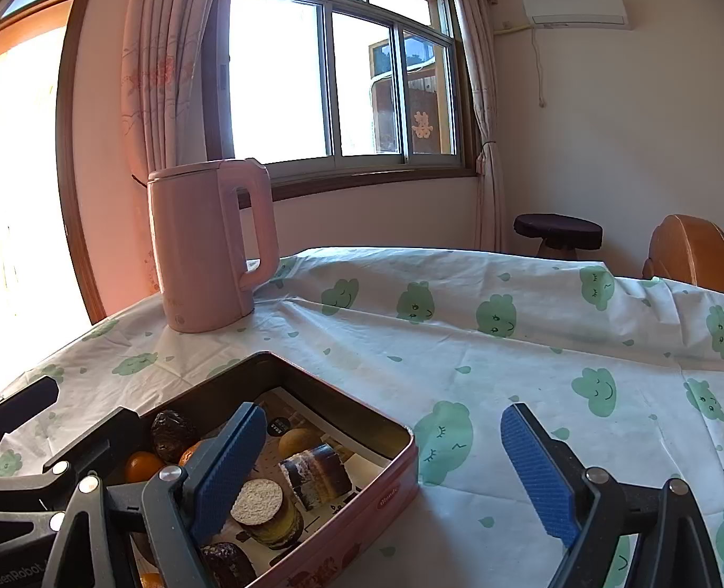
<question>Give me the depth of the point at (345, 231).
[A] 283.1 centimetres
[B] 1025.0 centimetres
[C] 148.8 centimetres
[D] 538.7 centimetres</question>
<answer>C</answer>
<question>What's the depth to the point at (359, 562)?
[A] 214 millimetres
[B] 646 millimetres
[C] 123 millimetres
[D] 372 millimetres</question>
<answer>C</answer>
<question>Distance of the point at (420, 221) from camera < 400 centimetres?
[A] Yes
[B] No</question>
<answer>A</answer>
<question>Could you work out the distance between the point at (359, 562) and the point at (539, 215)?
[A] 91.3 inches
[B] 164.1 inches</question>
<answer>A</answer>
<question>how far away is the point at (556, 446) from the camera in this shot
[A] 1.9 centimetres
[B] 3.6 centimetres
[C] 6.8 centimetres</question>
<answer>C</answer>
